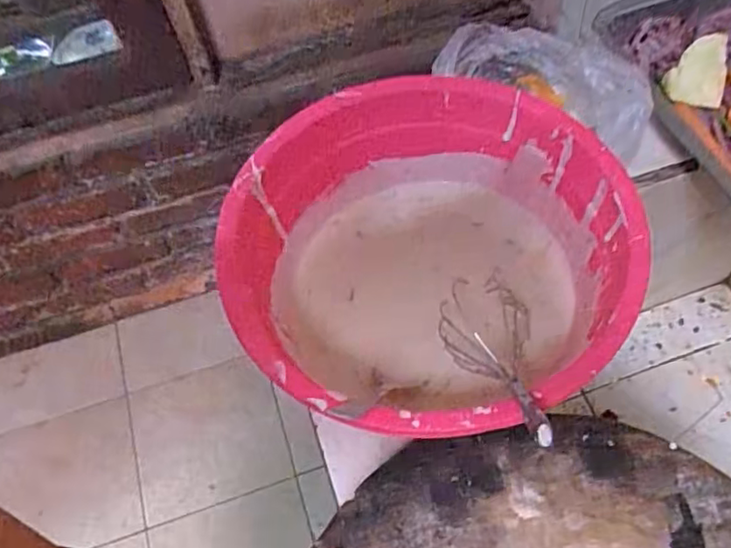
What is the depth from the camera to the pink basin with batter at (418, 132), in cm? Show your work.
Edges: (215, 255), (652, 255)
Real size parallel to the image plane ≈ 30.4 cm
Size in pixels = 652 − 215 = 437 px
Focal length ≈ 630 px
Distance = focal length × real size / size in pixels = 630 × 30.4 / 437 = 43.8 cm
